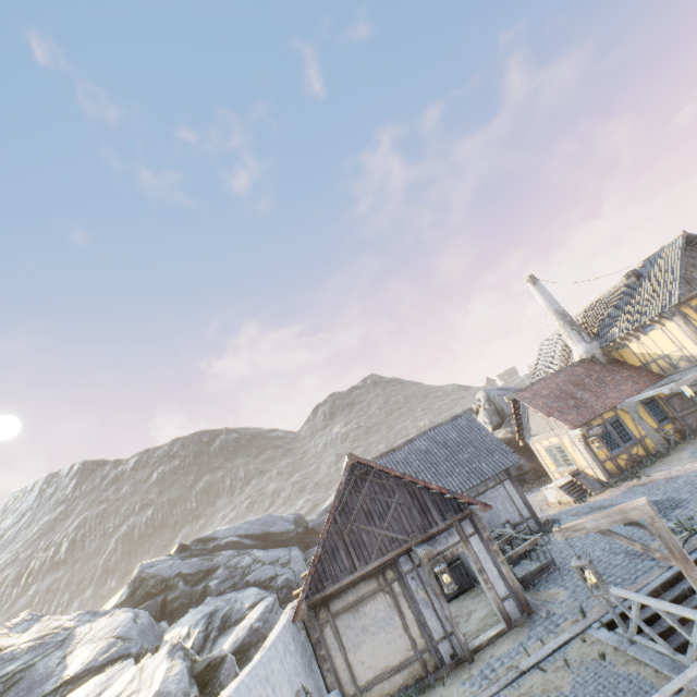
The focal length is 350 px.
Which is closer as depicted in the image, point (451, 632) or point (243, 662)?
point (451, 632)

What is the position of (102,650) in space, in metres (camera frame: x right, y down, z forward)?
(-10.48, 12.90, 14.88)

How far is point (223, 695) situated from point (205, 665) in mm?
6187

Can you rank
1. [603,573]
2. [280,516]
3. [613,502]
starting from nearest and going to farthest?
[603,573] < [613,502] < [280,516]

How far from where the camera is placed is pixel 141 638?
15602mm

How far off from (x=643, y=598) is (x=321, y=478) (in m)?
76.4

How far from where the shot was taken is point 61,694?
42.4ft

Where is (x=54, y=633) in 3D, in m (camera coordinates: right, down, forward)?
(-13.99, 13.57, 16.61)

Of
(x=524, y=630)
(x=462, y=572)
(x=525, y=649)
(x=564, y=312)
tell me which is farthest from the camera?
(x=564, y=312)

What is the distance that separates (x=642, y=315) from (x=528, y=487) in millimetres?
12666

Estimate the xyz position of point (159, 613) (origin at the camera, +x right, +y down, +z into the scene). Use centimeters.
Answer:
(-1175, 1649, 2167)

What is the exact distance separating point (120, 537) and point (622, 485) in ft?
316

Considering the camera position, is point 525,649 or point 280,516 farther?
point 280,516

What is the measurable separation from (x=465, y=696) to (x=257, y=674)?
4.87 m

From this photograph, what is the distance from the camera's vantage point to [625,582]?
914cm

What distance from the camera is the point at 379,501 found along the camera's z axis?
10.6 metres

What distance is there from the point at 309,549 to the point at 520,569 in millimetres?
19190

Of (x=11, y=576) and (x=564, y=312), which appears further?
(x=11, y=576)

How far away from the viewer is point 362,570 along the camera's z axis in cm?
980

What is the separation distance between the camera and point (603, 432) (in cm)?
1706

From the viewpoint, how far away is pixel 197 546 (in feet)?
87.2

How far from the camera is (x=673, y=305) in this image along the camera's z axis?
1644cm

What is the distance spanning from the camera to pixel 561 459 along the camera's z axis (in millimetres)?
19125
